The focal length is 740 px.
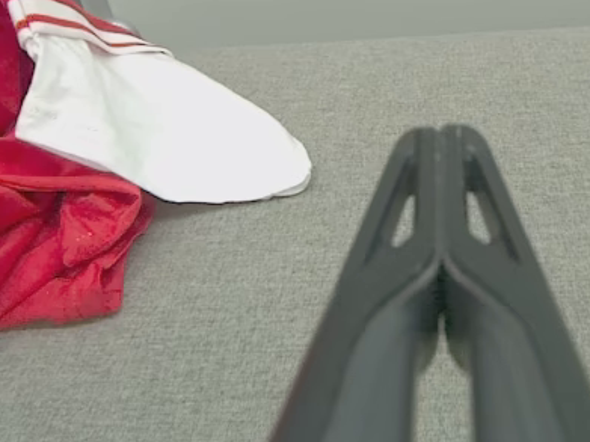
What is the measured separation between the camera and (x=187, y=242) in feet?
1.12

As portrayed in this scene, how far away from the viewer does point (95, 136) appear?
1.061 ft

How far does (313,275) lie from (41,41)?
0.15m

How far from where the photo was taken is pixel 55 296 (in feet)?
1.05

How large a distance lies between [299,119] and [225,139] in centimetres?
5.4

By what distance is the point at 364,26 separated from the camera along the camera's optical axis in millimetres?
712

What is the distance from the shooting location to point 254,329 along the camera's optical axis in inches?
11.84

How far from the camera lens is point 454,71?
408mm

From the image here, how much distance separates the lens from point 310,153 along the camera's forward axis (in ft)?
1.22

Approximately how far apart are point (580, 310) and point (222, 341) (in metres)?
0.14

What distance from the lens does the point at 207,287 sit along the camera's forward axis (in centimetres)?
32.2

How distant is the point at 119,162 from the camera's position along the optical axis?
0.33m

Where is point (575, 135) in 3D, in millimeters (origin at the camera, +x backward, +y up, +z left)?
(-342, 41, -137)

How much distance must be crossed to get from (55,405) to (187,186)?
10.4cm

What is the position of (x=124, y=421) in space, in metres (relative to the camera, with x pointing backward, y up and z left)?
(-0.287, -0.070, 0.059)

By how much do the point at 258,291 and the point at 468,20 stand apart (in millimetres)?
462

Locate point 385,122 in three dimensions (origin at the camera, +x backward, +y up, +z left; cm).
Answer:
(-37.9, 5.1, -4.7)
